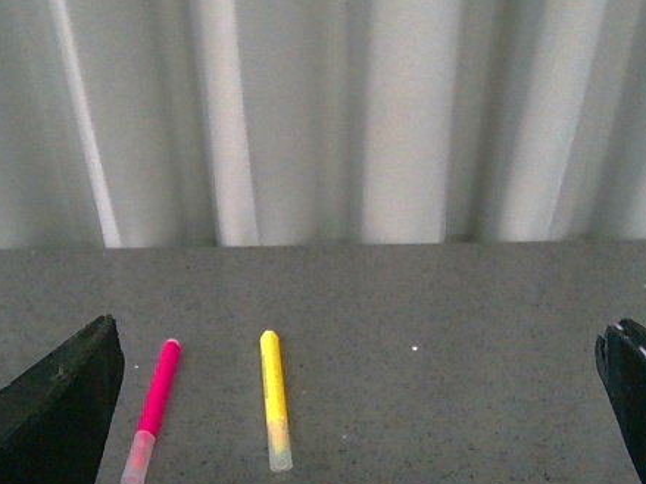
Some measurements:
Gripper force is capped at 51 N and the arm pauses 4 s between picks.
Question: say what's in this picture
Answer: A pink and a yellow pen-like stick lie on a dark grey speckled surface in front of a pale curtain, with black gripper fingers at both sides.

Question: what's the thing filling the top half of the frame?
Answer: A pale grey-white curtain

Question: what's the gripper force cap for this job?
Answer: 51 N

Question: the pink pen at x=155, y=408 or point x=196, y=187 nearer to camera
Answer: pink pen at x=155, y=408

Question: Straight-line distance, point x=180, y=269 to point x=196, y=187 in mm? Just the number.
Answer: 109

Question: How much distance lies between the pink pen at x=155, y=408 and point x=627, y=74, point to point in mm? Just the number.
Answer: 558

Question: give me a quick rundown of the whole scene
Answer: The view looks across a mostly empty dark speckled surface with a pale pleated curtain behind it. Two slim, colored sticks with paler near ends lie on the left half, and the right half is clear apart from small specks. Dark gripper fingers poke in from the left and right edges.

